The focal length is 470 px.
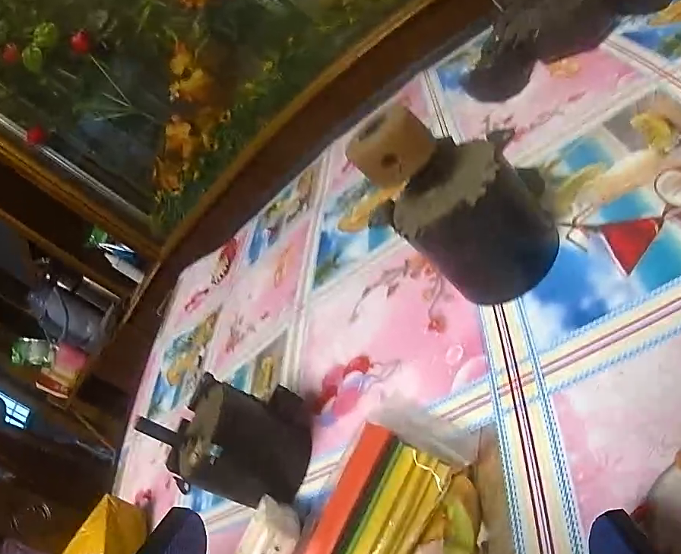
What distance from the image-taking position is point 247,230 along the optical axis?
2.148ft

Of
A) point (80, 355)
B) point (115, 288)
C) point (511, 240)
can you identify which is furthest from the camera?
point (80, 355)

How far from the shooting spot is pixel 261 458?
0.227 meters

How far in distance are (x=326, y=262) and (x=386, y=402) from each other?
0.175m

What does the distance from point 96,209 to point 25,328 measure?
40.80 inches

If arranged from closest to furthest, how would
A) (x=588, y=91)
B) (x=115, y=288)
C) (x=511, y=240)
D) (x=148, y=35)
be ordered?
1. (x=511, y=240)
2. (x=588, y=91)
3. (x=148, y=35)
4. (x=115, y=288)

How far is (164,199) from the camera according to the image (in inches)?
59.73

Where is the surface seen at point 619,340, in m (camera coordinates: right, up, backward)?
(0.102, -0.020, -0.149)

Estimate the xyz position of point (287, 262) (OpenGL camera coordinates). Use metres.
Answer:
(-0.050, 0.014, -0.446)

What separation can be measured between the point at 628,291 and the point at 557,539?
10.0cm

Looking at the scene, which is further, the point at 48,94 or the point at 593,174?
the point at 48,94

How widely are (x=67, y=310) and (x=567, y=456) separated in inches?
73.82

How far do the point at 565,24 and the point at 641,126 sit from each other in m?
0.136

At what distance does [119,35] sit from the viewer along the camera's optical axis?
1134 mm

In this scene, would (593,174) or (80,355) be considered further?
(80,355)

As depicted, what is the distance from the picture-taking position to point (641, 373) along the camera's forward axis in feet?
0.443

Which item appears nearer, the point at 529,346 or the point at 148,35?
the point at 529,346

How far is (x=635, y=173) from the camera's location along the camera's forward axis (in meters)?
0.190

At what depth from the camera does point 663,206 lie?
0.549ft

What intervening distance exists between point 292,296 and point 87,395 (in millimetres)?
2083

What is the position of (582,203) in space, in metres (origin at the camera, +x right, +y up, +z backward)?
(0.116, 0.041, -0.207)

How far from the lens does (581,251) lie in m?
0.190

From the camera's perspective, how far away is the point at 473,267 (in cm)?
19.8
